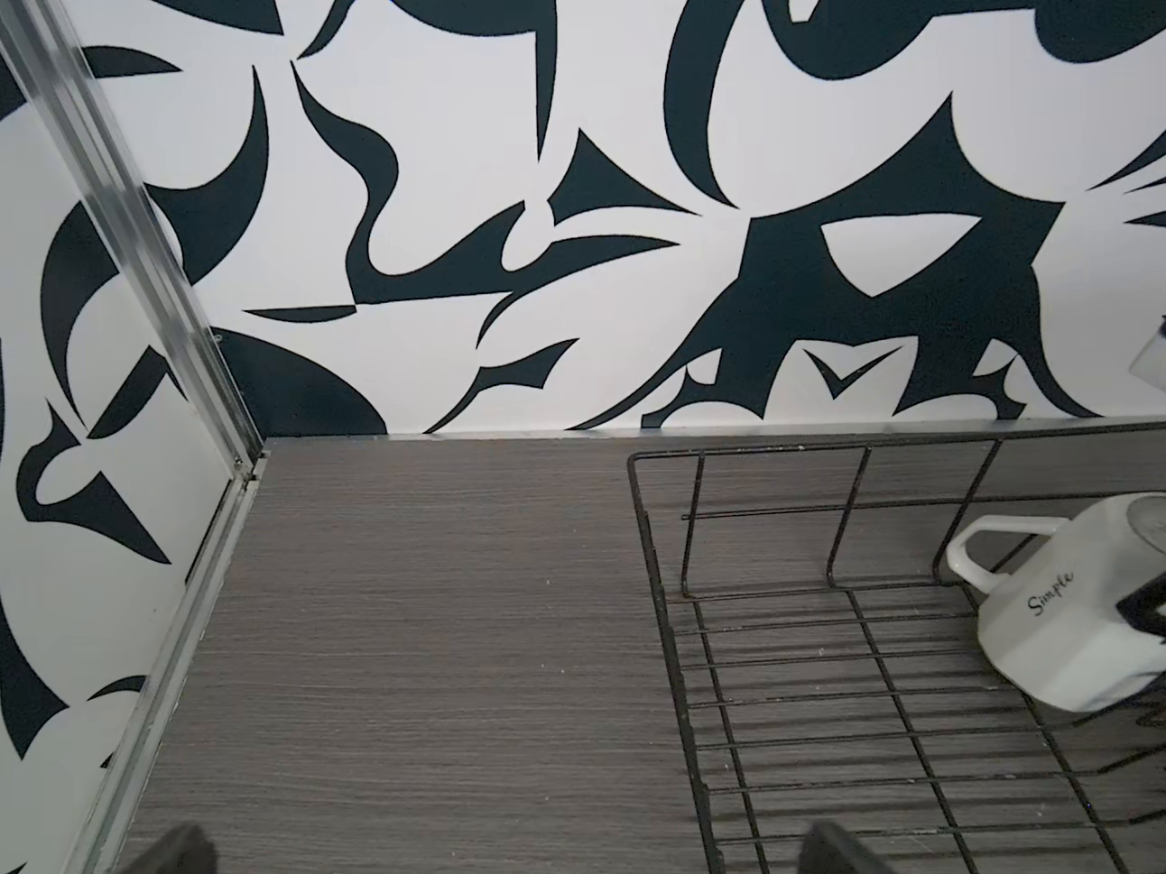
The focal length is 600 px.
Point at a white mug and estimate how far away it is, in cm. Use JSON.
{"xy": [1057, 637], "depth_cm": 35.0}
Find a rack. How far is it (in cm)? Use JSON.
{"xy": [1087, 836], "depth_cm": 35.0}
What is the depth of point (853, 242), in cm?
48.4
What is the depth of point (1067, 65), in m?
0.40
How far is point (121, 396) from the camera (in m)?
0.49
